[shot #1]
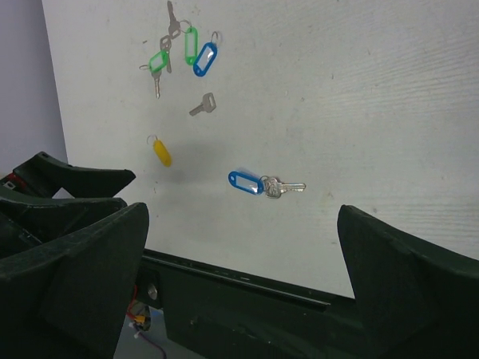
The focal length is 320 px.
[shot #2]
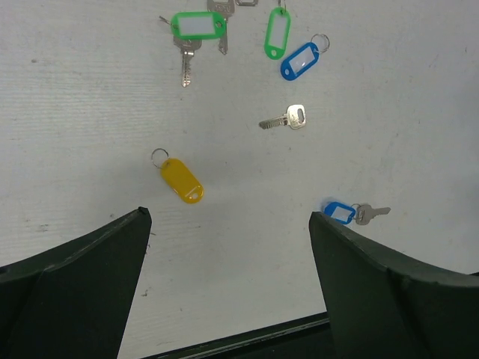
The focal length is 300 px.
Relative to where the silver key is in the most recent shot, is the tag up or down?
Up.
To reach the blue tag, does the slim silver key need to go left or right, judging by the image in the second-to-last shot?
Right.
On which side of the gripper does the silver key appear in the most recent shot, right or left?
Right.
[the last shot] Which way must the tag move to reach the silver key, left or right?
Right.
